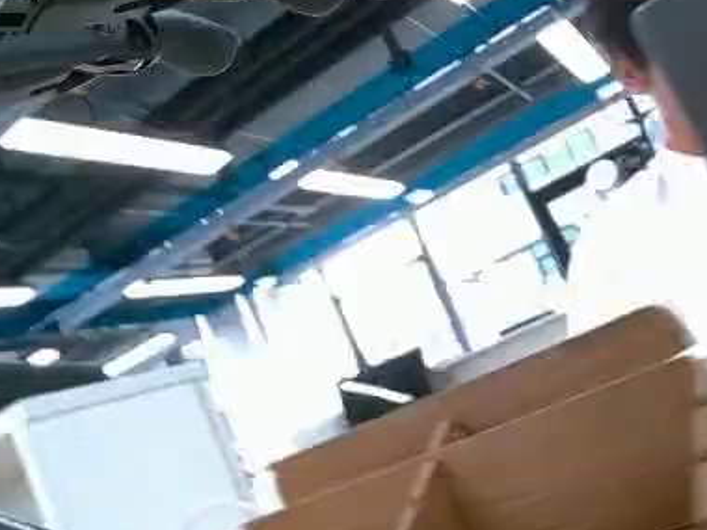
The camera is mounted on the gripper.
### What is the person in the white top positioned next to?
The person is next to the brown cardboard box.

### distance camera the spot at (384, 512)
~0.292 m

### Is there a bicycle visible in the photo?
No, there is not.

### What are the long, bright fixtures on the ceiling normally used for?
Lighting the room.

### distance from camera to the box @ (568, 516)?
~0.264 m

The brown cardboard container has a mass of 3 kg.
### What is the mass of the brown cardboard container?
The brown cardboard container has a mass of 3 kg.

